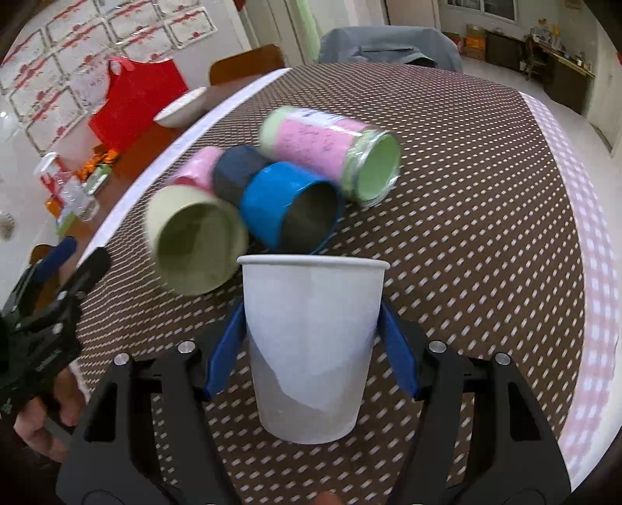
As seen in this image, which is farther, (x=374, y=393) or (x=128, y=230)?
(x=128, y=230)

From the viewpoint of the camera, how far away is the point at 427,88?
0.34m

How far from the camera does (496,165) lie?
0.20 m

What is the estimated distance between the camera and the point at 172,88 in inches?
27.73

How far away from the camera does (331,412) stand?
0.09 meters

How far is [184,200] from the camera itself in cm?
14.9

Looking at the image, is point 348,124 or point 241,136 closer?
point 348,124

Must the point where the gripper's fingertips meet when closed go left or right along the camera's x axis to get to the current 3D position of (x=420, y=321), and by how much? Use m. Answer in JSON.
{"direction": "right", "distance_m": 0.072}

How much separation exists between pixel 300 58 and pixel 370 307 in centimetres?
256.4

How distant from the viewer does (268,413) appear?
3.57 inches

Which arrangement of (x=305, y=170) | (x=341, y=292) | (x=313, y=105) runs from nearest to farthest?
(x=341, y=292), (x=305, y=170), (x=313, y=105)

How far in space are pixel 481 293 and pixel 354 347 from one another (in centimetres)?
11.8

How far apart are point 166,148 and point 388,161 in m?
0.48

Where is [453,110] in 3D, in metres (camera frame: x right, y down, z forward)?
(0.217, -0.203, 0.278)

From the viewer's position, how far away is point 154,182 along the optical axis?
35.6 cm

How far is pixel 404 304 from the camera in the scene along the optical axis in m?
0.15

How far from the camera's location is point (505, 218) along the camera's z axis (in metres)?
0.16

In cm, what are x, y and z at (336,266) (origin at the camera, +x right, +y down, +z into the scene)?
(0.8, 0.8, 8.4)

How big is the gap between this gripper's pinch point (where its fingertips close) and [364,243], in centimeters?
8.1

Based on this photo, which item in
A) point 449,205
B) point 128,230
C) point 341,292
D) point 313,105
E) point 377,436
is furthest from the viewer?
point 313,105

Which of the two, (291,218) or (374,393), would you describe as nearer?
(374,393)

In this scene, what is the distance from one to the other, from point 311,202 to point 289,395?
13.6 cm

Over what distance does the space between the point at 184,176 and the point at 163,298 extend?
0.12 metres

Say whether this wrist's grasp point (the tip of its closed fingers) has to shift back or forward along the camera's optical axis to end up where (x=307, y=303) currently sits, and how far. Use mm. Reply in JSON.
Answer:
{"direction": "back", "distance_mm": 46}

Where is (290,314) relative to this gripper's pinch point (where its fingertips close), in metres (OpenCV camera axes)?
(-0.009, -0.011, -0.045)

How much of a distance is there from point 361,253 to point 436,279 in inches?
2.44

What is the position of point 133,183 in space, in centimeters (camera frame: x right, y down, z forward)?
(-38.1, -12.8, 39.6)
